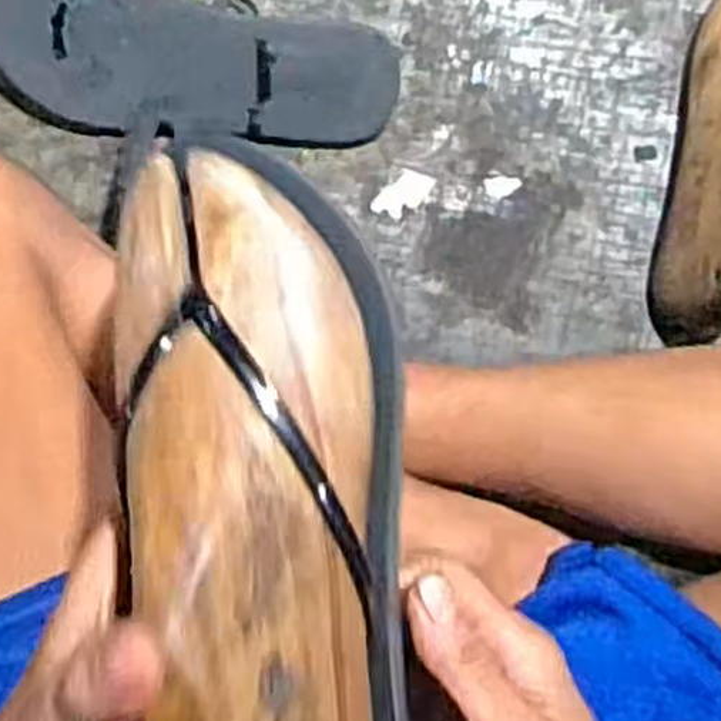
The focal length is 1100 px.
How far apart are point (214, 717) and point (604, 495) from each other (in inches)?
11.34

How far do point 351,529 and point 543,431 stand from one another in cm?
22.8

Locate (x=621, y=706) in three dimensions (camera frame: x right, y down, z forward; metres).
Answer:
(0.116, 0.154, 0.529)

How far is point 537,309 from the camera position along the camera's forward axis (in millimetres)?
684

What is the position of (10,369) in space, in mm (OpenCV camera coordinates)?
(-147, 4, 453)

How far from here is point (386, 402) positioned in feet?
1.22

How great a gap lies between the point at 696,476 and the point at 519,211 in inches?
8.74

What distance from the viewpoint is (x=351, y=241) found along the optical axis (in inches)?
14.80

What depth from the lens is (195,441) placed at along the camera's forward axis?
0.33 m

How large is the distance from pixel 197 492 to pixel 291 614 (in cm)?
4.7

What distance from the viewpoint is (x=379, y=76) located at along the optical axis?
0.65m

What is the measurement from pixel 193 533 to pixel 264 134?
0.40m

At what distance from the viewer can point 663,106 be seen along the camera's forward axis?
2.247 ft

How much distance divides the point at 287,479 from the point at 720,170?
39.6cm

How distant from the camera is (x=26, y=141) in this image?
2.251 feet

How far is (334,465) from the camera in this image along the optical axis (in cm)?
35.3

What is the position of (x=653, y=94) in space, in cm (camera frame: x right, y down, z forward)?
(17.9, -16.5, 68.6)

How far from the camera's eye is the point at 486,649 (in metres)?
0.39
